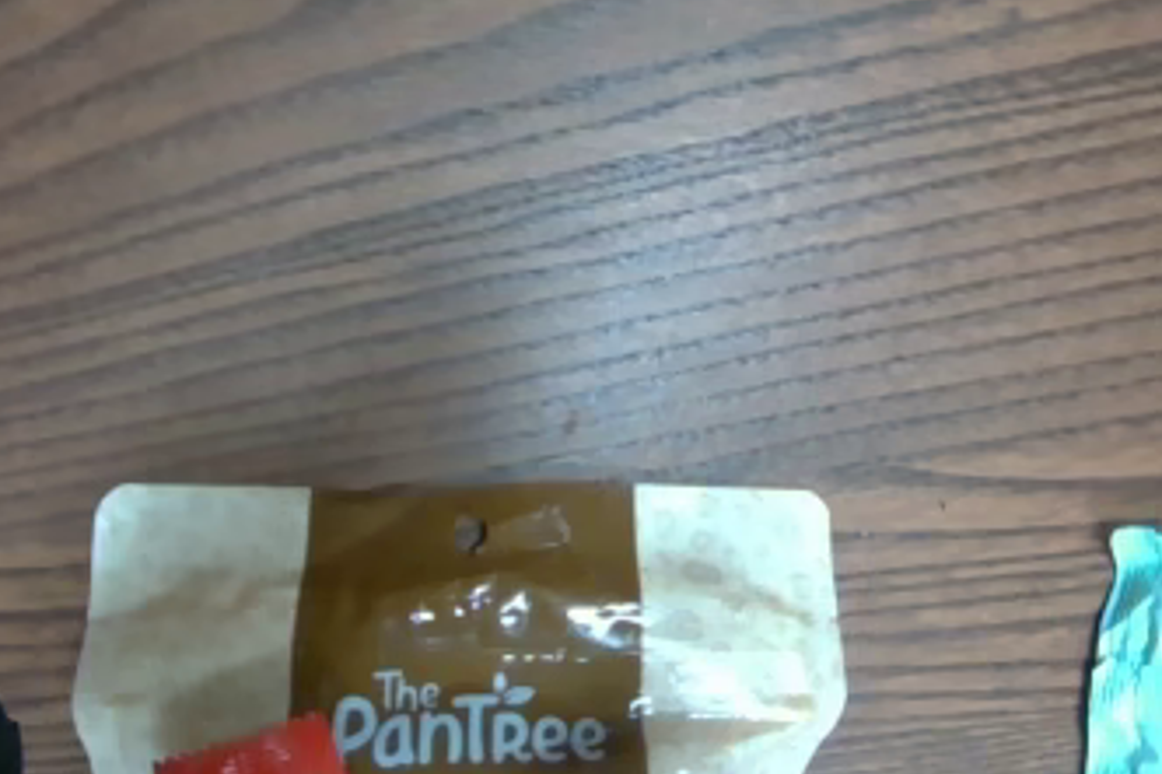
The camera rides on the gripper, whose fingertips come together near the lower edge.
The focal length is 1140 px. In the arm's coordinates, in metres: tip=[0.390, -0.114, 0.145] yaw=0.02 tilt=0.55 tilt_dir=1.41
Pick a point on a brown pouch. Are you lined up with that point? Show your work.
Brown pouch: pixel (463, 660)
Where the gripper would land: (521, 565)
Gap right in the picture ≈ -0.011 m
Gap up in the picture ≈ -0.019 m
Picture right, in the arm's axes = (cos(yaw), sin(yaw)) = (cos(0.02), sin(0.02)) = (1.000, 0.020)
Picture up, in the arm's axes = (-sin(yaw), cos(yaw)) = (-0.020, 1.000)
Move = gap right · picture right + gap up · picture up = -0.011 · (1.000, 0.020) + (-0.019) · (-0.020, 1.000) = (-0.011, -0.019) m
New position = tip + move = (0.390, -0.114) + (-0.011, -0.019) = (0.379, -0.133) m
Length of the move = √((-0.011)² + (-0.019)²) = 0.022 m
Lined up (within 0.02 m)? 0.022 ≥ 0.02, so no
